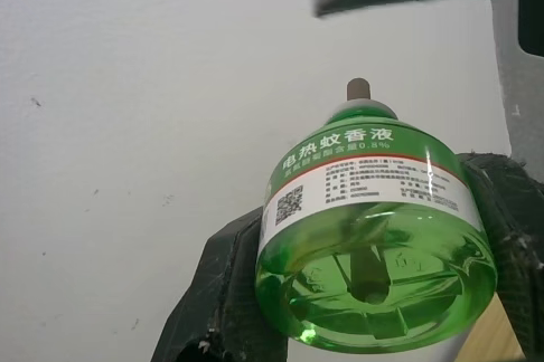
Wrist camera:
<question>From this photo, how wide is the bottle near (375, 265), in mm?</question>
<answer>It's about 47 mm across.</answer>
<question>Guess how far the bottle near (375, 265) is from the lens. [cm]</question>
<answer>It's about 7.3 cm away.</answer>
